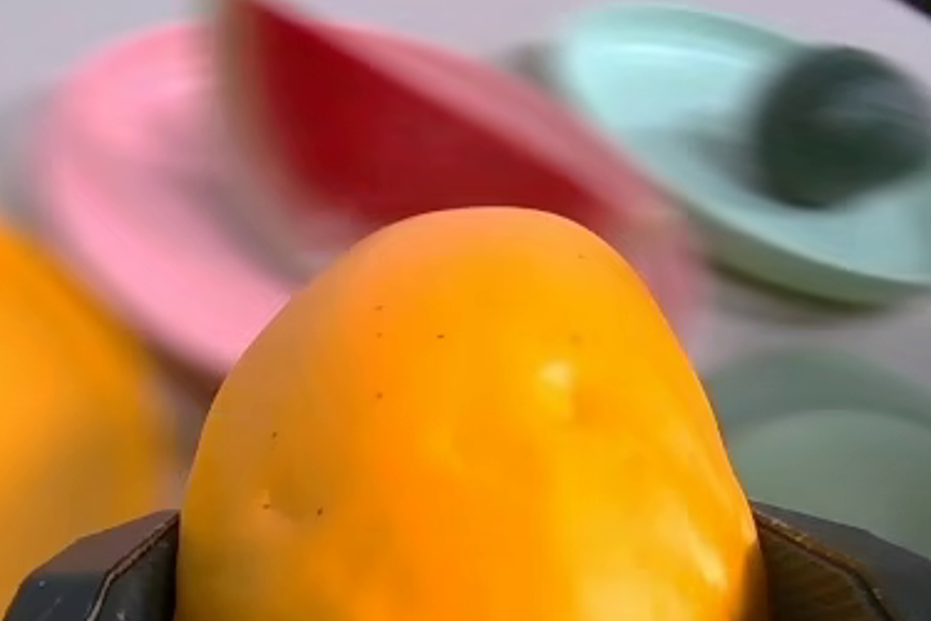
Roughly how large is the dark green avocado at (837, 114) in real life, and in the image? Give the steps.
Physical span ~ 5.4 cm
Endpoints: (811, 49), (867, 190)
Span in the image = sqrt((867 - 811)**2 + (190 - 49)**2) = 152 px
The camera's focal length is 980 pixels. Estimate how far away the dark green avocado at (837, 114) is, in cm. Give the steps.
Depth = focal length * physical span / span in the image = 980 * 5.4 / 152 = 34.8 cm
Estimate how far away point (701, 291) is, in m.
0.32
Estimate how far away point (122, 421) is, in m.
0.21
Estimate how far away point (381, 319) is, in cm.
8.5
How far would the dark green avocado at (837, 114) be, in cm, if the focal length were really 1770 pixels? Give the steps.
Depth = focal length * physical span / span in the image = 1770 * 5.4 / 152 = 62.9 cm
